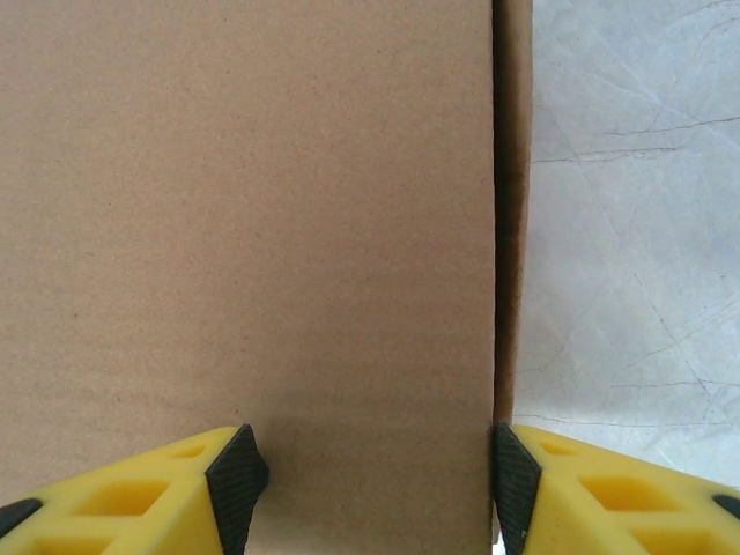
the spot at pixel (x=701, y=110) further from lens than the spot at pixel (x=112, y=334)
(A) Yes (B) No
(A) Yes
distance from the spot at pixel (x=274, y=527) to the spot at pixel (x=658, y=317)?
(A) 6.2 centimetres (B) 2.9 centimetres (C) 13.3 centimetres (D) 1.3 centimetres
(C) 13.3 centimetres
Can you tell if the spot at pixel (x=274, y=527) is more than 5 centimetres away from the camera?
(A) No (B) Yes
(B) Yes
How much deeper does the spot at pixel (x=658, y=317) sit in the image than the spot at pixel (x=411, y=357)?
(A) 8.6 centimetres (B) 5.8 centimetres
(B) 5.8 centimetres
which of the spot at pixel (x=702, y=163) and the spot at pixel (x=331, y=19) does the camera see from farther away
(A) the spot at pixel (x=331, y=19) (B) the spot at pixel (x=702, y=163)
(B) the spot at pixel (x=702, y=163)
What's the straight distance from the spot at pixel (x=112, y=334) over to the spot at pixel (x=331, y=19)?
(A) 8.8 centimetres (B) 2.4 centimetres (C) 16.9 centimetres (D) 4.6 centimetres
(A) 8.8 centimetres
